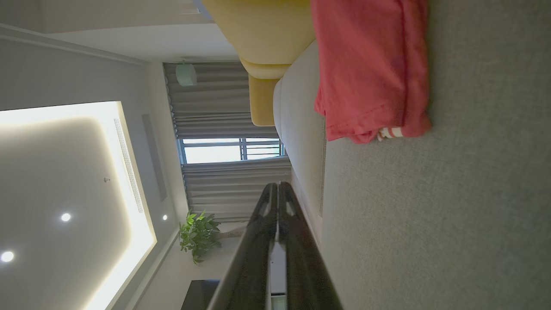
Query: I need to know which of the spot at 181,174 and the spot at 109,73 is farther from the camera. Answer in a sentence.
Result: That's the spot at 181,174.
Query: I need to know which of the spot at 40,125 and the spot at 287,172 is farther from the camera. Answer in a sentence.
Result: That's the spot at 287,172.
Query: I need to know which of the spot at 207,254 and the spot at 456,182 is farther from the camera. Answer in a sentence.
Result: That's the spot at 207,254.
